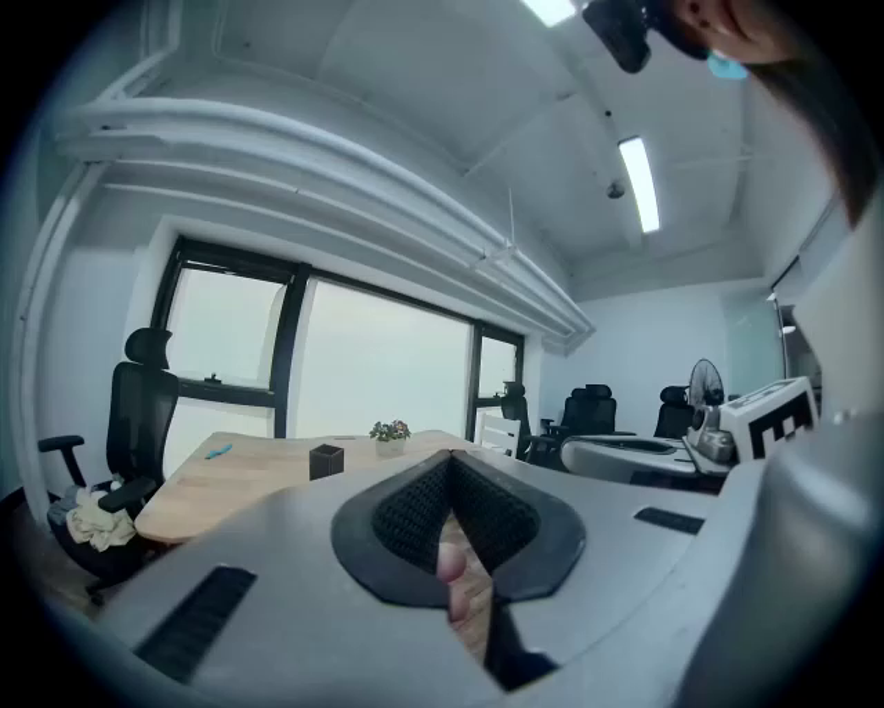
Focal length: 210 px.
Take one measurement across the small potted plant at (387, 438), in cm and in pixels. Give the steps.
Physical size ≈ 18.4 cm
Endpoints: (370, 438), (408, 438)
Size in pixels = 408 − 370 = 38 px
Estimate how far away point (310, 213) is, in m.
0.97
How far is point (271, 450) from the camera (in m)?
0.70
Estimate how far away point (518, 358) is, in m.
2.69
